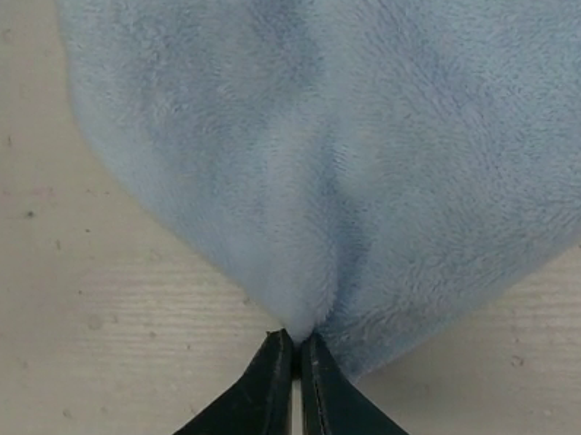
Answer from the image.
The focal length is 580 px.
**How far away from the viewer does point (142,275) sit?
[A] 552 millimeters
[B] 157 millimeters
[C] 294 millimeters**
[B]

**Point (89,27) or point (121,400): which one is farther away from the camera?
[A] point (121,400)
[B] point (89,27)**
[A]

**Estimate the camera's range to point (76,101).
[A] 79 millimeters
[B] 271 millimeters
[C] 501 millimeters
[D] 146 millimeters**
[D]

